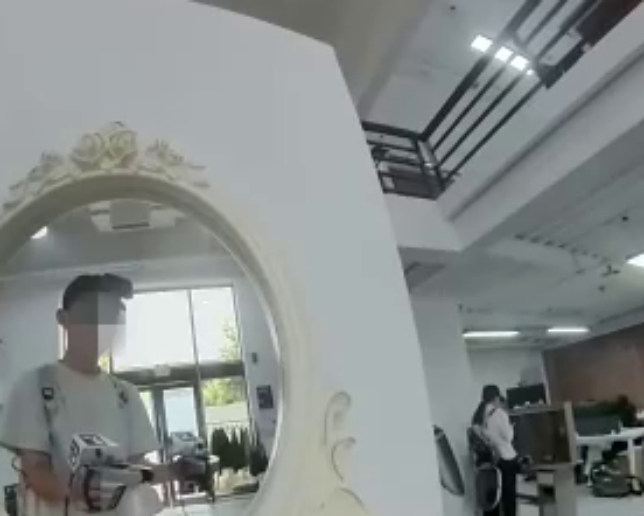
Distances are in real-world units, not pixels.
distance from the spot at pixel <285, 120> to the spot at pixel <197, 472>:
62.3 cm.
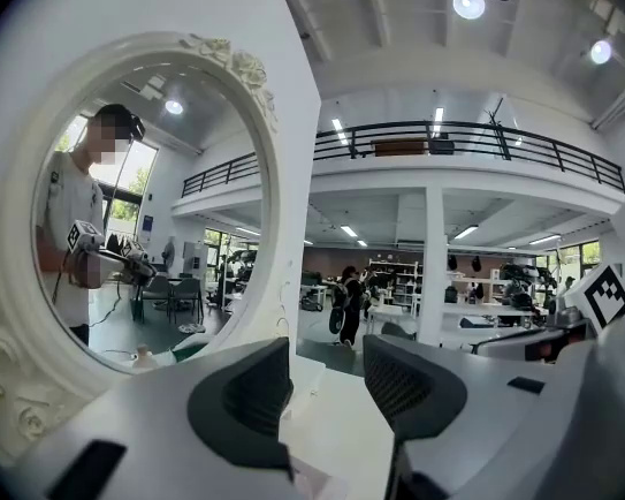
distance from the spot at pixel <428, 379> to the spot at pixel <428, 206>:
246.7 cm.
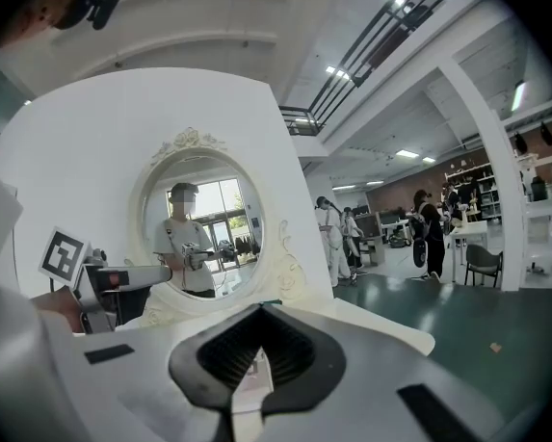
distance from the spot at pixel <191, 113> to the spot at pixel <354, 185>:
483.0 cm.
